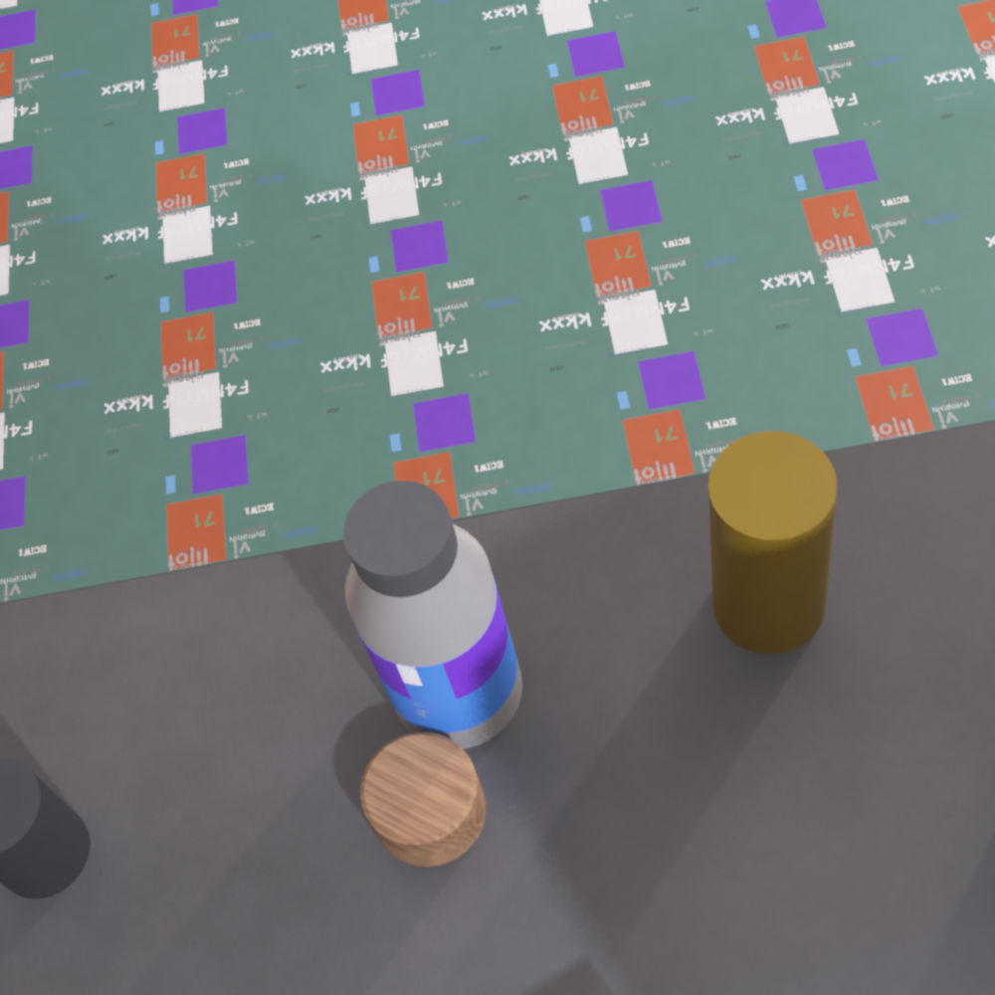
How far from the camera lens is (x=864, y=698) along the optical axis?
519mm

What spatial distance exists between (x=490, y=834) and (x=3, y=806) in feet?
0.49

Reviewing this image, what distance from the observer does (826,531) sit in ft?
1.56

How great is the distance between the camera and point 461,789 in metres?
0.49

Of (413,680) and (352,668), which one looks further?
(352,668)

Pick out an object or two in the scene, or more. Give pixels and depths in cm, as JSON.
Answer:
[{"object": "cylinder", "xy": [771, 539], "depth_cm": 46.4}]

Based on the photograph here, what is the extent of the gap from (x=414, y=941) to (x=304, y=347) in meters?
1.19

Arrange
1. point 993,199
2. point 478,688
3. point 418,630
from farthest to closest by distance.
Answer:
point 993,199
point 478,688
point 418,630

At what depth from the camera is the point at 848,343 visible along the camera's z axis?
1.55m

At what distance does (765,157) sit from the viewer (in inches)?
66.23

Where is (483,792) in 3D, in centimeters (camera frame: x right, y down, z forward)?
(-0.5, 9.3, 51.3)

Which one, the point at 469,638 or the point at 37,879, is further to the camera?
the point at 37,879

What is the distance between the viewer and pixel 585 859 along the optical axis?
504 mm

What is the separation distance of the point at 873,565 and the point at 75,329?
1.29 m

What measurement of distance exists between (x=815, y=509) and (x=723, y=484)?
1.09 inches

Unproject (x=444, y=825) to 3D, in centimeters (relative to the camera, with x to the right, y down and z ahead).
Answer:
(-1.6, 9.9, 49.0)

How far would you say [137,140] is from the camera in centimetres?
181.4

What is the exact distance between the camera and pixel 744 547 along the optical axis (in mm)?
473
